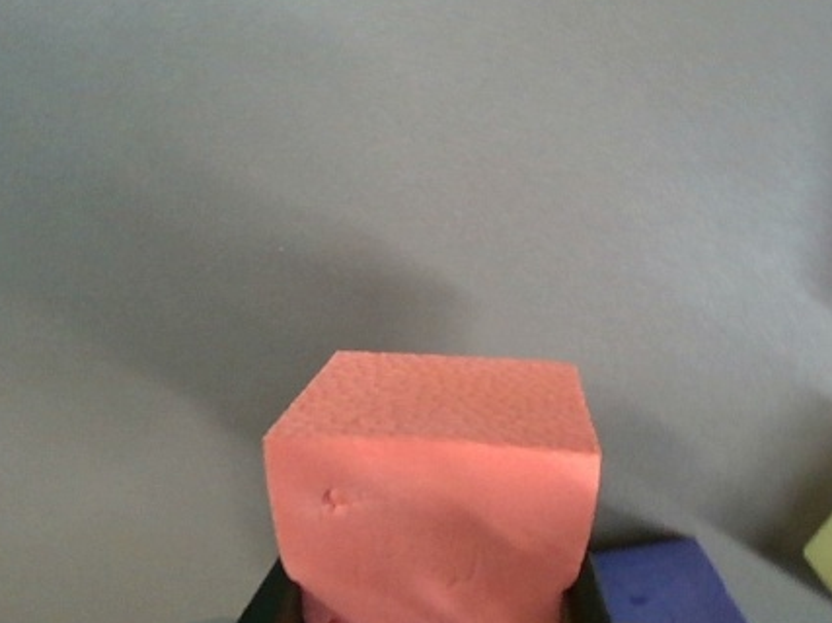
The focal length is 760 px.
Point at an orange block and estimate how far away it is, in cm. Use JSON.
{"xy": [435, 477], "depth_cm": 12.9}
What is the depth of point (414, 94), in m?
0.244
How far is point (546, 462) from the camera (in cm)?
12.7
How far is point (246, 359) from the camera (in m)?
0.264
